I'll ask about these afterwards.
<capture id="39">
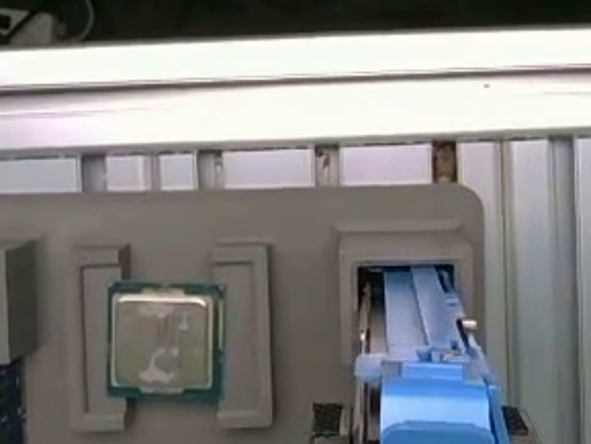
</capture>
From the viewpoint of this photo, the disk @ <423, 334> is 17.2 centimetres away.
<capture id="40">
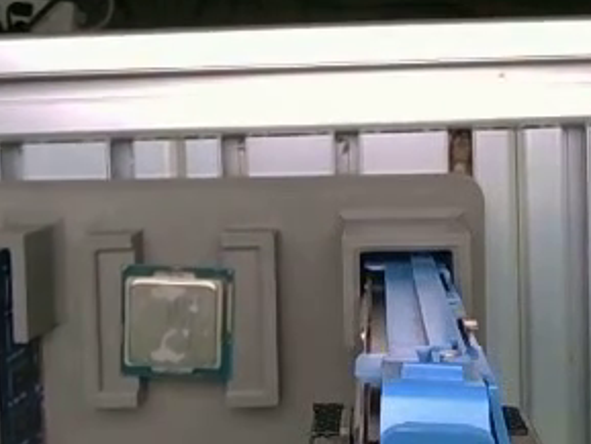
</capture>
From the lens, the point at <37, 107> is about 29.3 centimetres away.
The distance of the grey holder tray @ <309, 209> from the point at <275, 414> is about 7.2 centimetres.
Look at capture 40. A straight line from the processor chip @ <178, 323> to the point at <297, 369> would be 4.4 centimetres long.
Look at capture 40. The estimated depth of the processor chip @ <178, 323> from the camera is 27.8 centimetres.
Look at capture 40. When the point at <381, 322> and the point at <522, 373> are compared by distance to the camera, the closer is the point at <381, 322>.
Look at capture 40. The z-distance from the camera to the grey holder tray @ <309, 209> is 28.0 centimetres.
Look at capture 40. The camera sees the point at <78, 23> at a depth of 112.9 centimetres.
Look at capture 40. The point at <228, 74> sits 28.4 centimetres from the camera.
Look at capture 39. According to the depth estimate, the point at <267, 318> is 26.9 centimetres from the camera.
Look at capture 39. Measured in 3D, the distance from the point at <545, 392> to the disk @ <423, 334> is 12.7 centimetres.
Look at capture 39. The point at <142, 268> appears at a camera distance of 27.4 centimetres.
